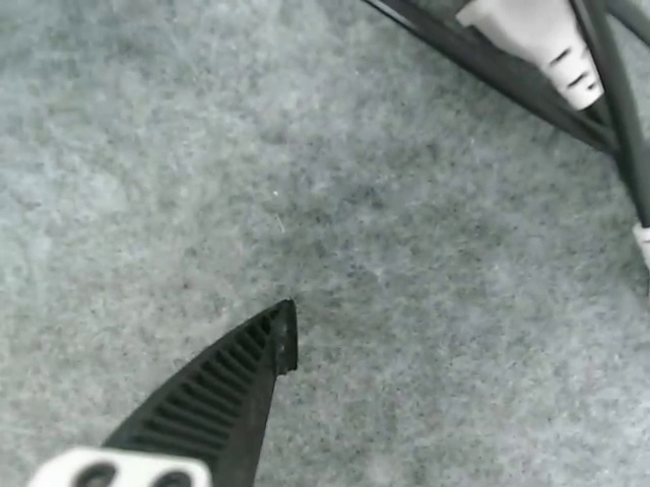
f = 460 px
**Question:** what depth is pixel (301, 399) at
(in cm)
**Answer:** Close to 13.1 cm.

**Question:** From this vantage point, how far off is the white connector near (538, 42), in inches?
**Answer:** 4.2 in.

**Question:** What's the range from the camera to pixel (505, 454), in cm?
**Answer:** It's about 13.9 cm away.

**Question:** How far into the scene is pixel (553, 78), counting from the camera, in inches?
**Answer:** Approximately 4.4 in.

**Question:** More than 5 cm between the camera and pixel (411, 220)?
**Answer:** yes

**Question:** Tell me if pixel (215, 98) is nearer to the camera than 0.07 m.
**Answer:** no

